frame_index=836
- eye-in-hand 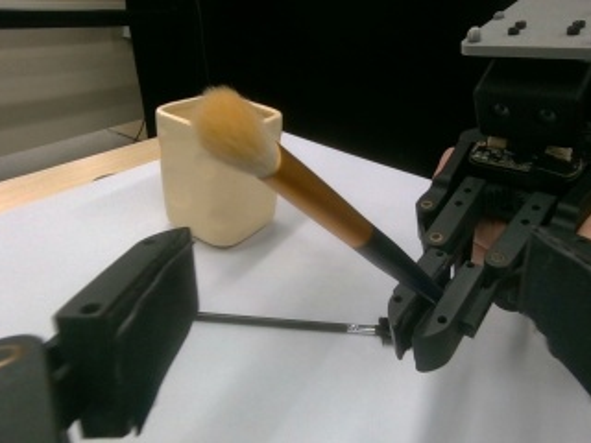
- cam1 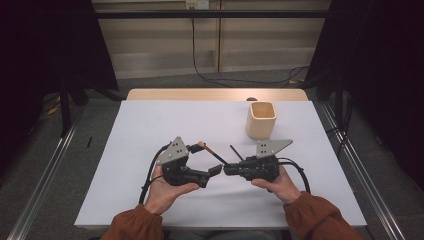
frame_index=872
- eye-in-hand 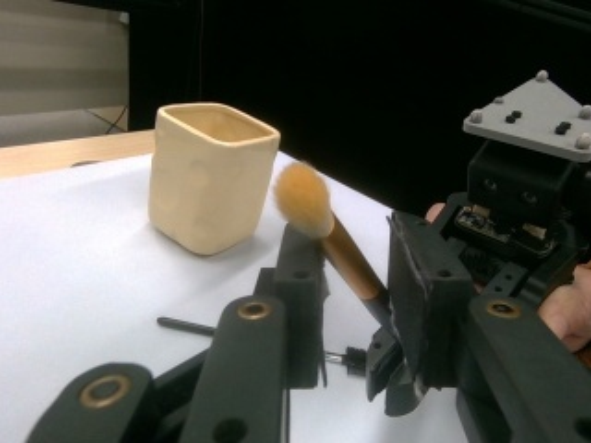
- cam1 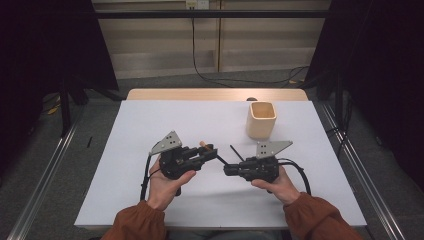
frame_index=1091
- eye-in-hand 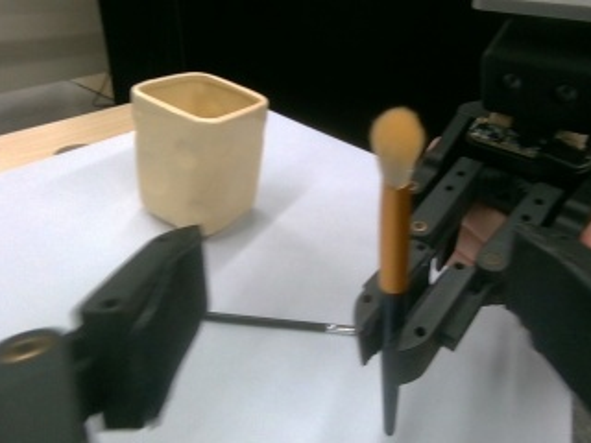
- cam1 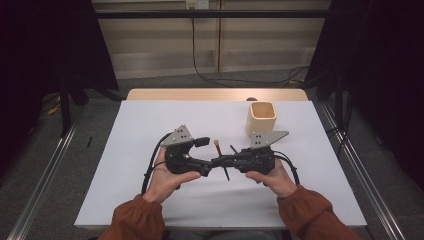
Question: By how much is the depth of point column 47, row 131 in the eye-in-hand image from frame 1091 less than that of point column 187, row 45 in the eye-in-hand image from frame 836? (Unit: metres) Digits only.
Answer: 0.777

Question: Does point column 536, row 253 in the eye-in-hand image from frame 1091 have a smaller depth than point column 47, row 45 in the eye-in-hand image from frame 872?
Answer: Yep

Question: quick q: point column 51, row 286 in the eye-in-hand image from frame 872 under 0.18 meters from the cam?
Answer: Nope

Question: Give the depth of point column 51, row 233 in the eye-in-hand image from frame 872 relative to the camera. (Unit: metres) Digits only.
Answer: 0.333

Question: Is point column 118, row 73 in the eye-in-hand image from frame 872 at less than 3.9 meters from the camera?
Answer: Yep

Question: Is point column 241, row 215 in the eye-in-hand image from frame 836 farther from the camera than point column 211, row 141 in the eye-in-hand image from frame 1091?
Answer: Yep

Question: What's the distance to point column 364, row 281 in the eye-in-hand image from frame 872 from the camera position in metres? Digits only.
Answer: 0.111

